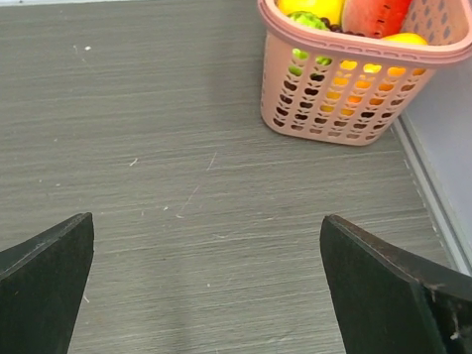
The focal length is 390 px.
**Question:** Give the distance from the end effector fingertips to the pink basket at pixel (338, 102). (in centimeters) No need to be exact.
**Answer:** About 30 cm.

